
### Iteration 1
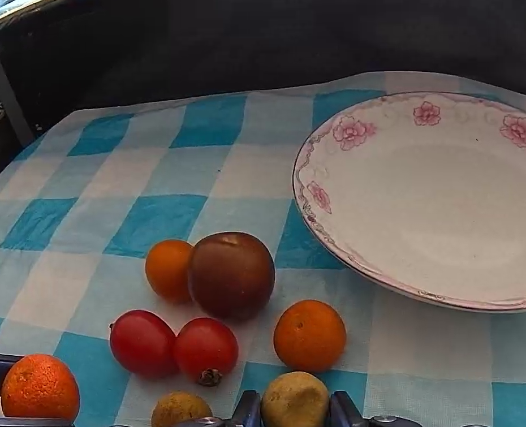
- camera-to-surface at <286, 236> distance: 0.239 m
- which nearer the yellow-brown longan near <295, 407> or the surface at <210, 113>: The yellow-brown longan near <295, 407>

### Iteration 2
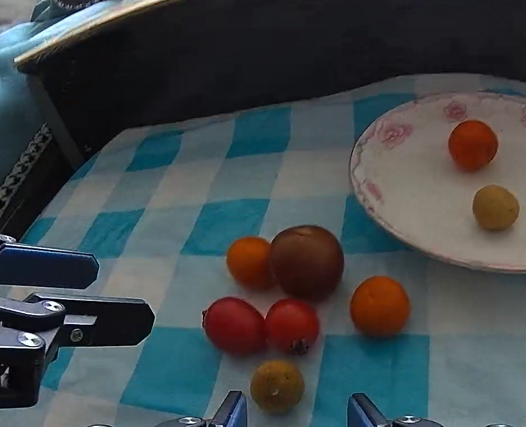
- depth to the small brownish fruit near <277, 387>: 0.179 m
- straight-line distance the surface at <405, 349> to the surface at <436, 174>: 0.132 m
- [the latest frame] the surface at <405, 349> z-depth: 0.192 m

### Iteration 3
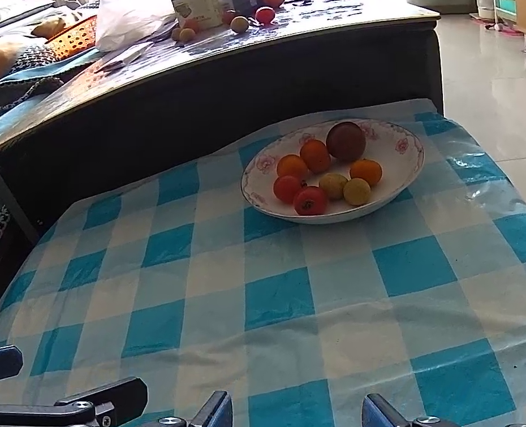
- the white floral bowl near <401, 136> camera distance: 0.422 m
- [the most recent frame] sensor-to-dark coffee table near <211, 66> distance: 0.475 m
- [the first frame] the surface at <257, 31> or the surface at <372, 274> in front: The surface at <372, 274>
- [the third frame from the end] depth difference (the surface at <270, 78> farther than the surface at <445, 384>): 0.193 m
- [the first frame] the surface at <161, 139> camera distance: 0.344 m
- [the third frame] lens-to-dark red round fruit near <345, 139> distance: 0.433 m
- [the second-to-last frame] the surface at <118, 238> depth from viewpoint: 0.334 m
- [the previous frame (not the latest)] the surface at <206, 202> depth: 0.331 m
